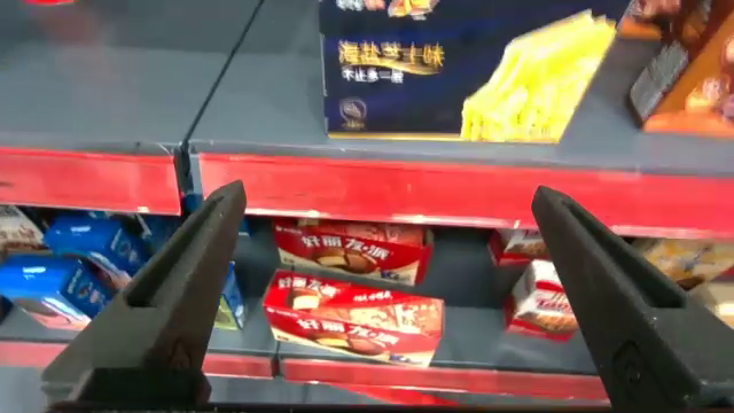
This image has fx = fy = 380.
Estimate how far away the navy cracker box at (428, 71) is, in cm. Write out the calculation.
True size ≈ 16.0 cm
Edges: (323, 71), (594, 71)
Size in the image = 594 − 323 = 271 px
Distance from the camera = focal length × true size / size in the image = 380 × 16.0 / 271 = 22.4 cm
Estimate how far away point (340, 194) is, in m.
0.259
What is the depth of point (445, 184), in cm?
25.4
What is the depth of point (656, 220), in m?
0.264
